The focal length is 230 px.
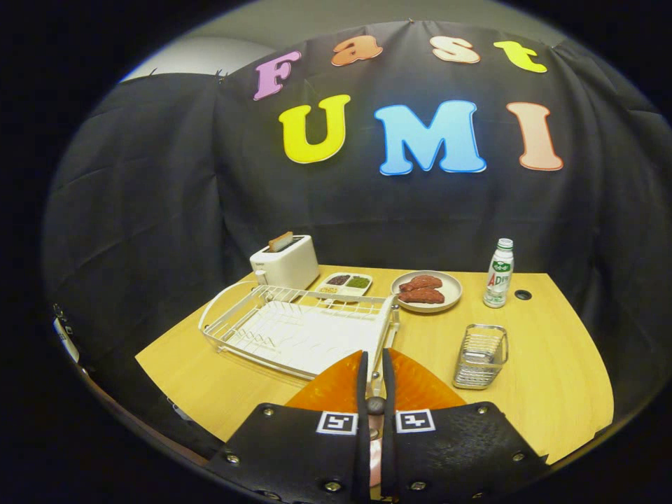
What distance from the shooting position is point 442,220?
691mm

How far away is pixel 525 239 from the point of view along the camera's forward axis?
570 millimetres

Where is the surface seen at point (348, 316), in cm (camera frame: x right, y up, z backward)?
(2.9, -18.6, -55.6)

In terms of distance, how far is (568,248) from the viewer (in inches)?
19.40

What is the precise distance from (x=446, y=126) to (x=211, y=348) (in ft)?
3.284

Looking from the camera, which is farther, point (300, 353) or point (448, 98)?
point (448, 98)

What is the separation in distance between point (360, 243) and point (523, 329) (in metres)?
0.634

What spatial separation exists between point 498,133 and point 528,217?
0.338 m

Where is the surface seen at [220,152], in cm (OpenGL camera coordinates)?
(-57.9, 54.0, -90.8)

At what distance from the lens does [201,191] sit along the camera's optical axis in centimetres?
90.3

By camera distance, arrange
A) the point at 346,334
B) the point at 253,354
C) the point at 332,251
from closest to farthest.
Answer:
the point at 253,354, the point at 346,334, the point at 332,251

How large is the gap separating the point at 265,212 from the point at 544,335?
1.073 meters

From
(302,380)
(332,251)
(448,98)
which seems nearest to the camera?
(302,380)

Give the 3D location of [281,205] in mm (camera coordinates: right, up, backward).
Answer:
(-230, 219, -919)

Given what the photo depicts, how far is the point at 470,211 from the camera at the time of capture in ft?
2.086

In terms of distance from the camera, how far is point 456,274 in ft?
2.300

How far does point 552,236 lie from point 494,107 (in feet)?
1.804

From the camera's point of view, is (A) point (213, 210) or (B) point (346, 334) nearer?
(B) point (346, 334)

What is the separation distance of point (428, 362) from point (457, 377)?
0.084 meters

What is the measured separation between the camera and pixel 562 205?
1.519 ft

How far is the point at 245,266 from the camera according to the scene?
108.2 centimetres

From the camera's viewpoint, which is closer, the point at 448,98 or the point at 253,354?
the point at 253,354

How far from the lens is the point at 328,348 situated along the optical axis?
44.6 centimetres
